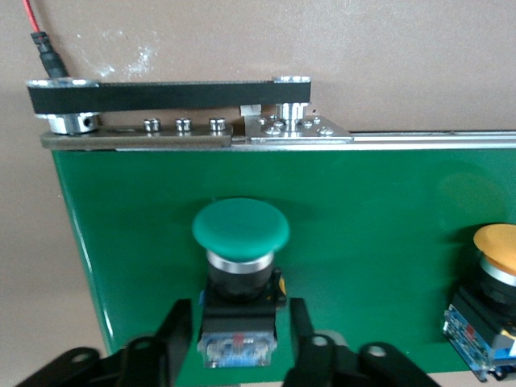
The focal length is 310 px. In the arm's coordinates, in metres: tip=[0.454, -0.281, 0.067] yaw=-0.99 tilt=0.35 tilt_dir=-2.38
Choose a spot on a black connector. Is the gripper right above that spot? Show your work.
Black connector: at (51, 60)
Going straight down, the gripper lands at: (240, 315)
Offset right in the picture ≈ -0.097 m
Offset up in the picture ≈ 0.125 m
Picture right, in the arm's axes = (cos(yaw), sin(yaw)) = (cos(-0.99), sin(-0.99)) = (0.549, -0.836)
Picture up, in the arm's axes = (-sin(yaw), cos(yaw)) = (0.836, 0.549)
Move = offset right × picture right + offset up × picture up = -0.097 × (0.549, -0.836) + 0.125 × (0.836, 0.549) = (0.051, 0.150) m
New position = tip + move = (0.454, -0.281) + (0.051, 0.150) = (0.505, -0.131) m
Distance to move = √(0.051² + 0.150²) = 0.158 m
Lined up (within 0.02 m)? 0.158 ≥ 0.02, so no
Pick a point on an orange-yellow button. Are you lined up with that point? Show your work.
Orange-yellow button: at (495, 239)
Going straight down, the gripper lands at: (240, 315)
Offset right in the picture ≈ 0.125 m
Offset up in the picture ≈ 0.041 m
Picture right, in the arm's axes = (cos(yaw), sin(yaw)) = (cos(-0.99), sin(-0.99)) = (0.549, -0.836)
Picture up, in the arm's axes = (-sin(yaw), cos(yaw)) = (0.836, 0.549)
Move = offset right × picture right + offset up × picture up = 0.125 × (0.549, -0.836) + 0.041 × (0.836, 0.549) = (0.103, -0.082) m
New position = tip + move = (0.454, -0.281) + (0.103, -0.082) = (0.557, -0.363) m
Distance to move = √(0.103² + (-0.082)²) = 0.132 m
Lined up (within 0.02 m)? 0.132 ≥ 0.02, so no
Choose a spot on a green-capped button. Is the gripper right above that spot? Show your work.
Green-capped button: at (240, 229)
Going straight down, the gripper lands at: (240, 315)
Offset right in the picture ≈ 0.003 m
Offset up in the picture ≈ 0.057 m
Picture right, in the arm's axes = (cos(yaw), sin(yaw)) = (cos(-0.99), sin(-0.99)) = (0.549, -0.836)
Picture up, in the arm's axes = (-sin(yaw), cos(yaw)) = (0.836, 0.549)
Move = offset right × picture right + offset up × picture up = 0.003 × (0.549, -0.836) + 0.057 × (0.836, 0.549) = (0.049, 0.029) m
New position = tip + move = (0.454, -0.281) + (0.049, 0.029) = (0.503, -0.252) m
Distance to move = √(0.049² + 0.029²) = 0.057 m
Lined up (within 0.02 m)? 0.057 ≥ 0.02, so no
